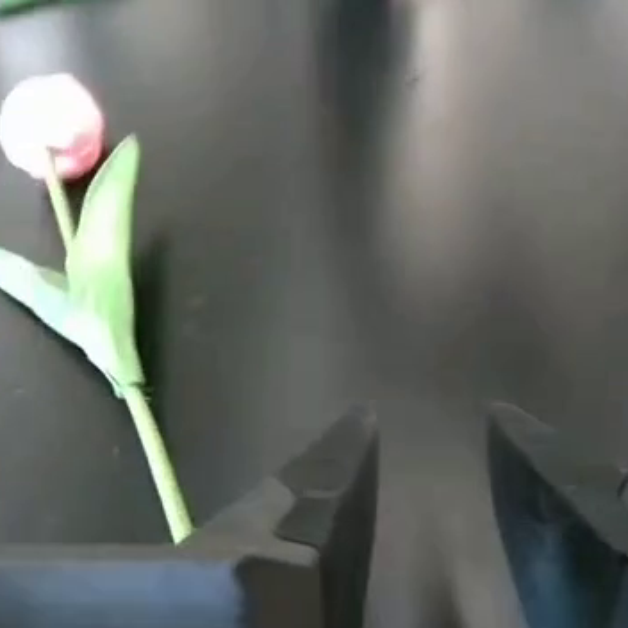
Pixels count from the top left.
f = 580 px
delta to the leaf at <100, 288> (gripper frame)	93 mm left, then 8 mm up, then 65 mm forward
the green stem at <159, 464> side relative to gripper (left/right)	left
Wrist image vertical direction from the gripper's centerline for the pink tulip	up
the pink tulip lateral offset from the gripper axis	133 mm left
